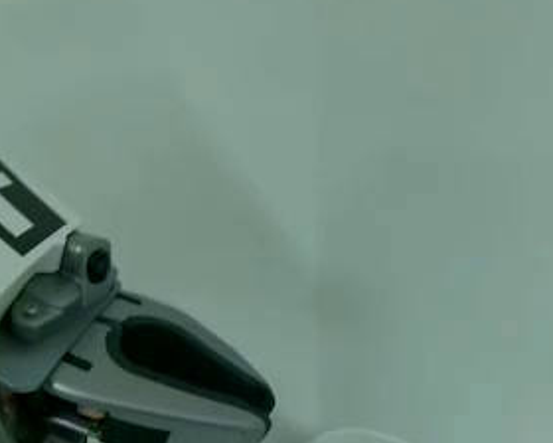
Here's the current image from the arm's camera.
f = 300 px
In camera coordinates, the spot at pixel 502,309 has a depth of 353 mm.
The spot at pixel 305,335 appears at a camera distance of 754 mm.
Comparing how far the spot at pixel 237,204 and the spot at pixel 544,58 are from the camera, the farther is the spot at pixel 237,204.
